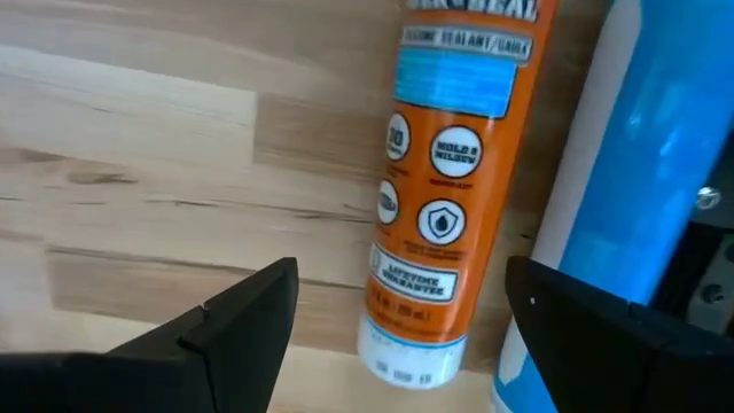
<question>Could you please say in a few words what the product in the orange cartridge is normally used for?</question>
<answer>Sealing gaps and joints</answer>
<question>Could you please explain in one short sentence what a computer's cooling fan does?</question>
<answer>It moves air to carry heat away from the computer's parts.</answer>
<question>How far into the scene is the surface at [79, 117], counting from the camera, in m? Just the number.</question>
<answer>0.168</answer>
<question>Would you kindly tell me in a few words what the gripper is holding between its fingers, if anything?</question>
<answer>Nothing, its fingers are open</answer>
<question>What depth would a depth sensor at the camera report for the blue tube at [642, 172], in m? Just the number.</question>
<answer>0.124</answer>
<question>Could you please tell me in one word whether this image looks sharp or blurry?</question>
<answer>Blurry</answer>
